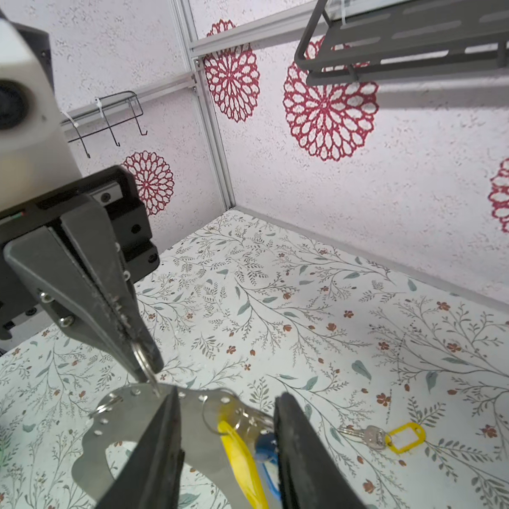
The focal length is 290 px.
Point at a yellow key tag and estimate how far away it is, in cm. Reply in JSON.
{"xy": [409, 433], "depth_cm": 34.2}
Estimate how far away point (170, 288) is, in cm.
67.3
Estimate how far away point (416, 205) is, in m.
0.508
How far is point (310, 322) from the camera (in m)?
0.503
